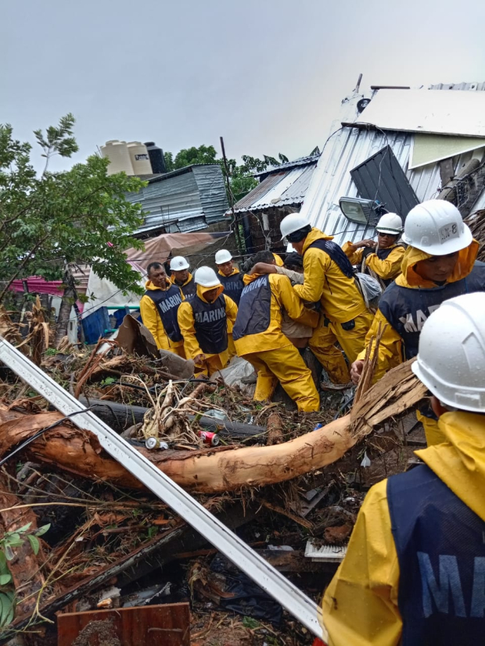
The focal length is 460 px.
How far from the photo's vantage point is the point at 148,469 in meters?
2.38

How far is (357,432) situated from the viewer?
2285mm

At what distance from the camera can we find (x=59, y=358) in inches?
165

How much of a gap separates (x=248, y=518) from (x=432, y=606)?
175 cm

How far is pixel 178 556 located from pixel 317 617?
1122 mm

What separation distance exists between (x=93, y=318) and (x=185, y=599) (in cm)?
952

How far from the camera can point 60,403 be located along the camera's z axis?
9.29 ft

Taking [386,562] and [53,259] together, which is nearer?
[386,562]

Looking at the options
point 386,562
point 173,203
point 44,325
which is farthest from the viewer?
point 173,203

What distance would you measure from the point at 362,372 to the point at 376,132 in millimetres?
6752

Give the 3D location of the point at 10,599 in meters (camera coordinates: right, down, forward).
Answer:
(-1.17, 1.39, 2.29)

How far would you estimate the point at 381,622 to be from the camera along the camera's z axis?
111 centimetres

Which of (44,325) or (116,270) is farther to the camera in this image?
(116,270)

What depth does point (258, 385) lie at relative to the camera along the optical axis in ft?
15.4

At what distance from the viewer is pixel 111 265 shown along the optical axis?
26.1 ft

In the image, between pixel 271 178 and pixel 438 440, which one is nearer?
pixel 438 440

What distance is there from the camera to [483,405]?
3.52 feet

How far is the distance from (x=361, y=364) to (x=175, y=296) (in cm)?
374

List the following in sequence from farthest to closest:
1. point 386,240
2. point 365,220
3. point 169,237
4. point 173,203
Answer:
point 173,203 > point 169,237 > point 365,220 > point 386,240

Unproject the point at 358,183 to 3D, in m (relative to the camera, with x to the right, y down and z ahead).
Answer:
(1.88, -2.27, 7.39)

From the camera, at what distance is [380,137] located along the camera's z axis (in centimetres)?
771

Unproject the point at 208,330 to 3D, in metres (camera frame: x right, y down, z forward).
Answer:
(-0.41, 0.09, 5.52)

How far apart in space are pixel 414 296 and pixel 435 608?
1842 mm
